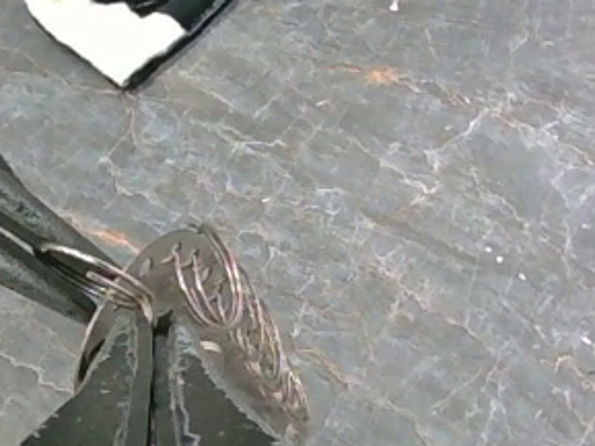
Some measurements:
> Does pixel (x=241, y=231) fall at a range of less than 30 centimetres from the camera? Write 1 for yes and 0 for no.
0
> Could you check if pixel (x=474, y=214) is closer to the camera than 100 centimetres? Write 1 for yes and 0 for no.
1
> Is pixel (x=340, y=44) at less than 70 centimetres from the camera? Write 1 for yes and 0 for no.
1
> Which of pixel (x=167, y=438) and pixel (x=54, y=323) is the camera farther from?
It would be pixel (x=54, y=323).
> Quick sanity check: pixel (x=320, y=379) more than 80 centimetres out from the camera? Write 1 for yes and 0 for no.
0
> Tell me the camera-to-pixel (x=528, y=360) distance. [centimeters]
41.8 centimetres or so.
